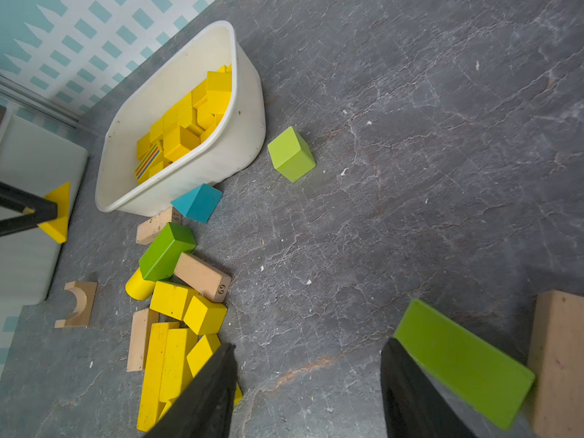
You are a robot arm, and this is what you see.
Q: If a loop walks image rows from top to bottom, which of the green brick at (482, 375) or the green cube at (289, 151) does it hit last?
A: The green brick.
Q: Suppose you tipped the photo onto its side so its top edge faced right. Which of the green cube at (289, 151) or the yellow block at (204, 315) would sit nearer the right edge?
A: The green cube.
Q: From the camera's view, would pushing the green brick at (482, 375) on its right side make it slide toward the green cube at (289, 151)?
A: Yes.
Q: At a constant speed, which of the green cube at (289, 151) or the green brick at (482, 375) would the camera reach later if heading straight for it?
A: The green cube.
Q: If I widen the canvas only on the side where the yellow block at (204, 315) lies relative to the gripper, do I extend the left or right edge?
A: Left.
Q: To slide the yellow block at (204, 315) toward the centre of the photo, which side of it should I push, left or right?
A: Left.
